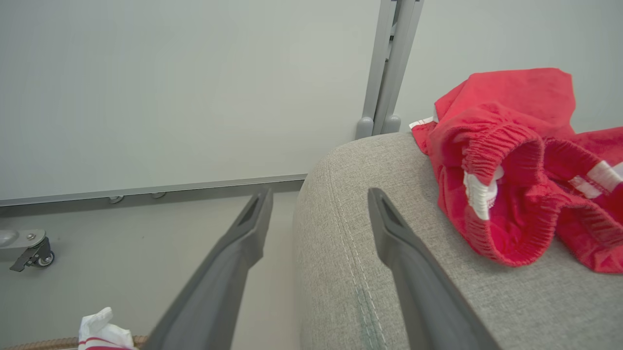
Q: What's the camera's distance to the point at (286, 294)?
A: Roughly 0.476 metres from the viewpoint.
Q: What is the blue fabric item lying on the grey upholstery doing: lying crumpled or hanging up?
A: It's red, not blue, and lying crumpled.
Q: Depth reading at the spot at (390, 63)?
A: About 0.500 metres from the camera.
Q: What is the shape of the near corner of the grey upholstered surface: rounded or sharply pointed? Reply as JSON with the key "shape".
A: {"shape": "rounded"}
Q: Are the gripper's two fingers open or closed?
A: Open
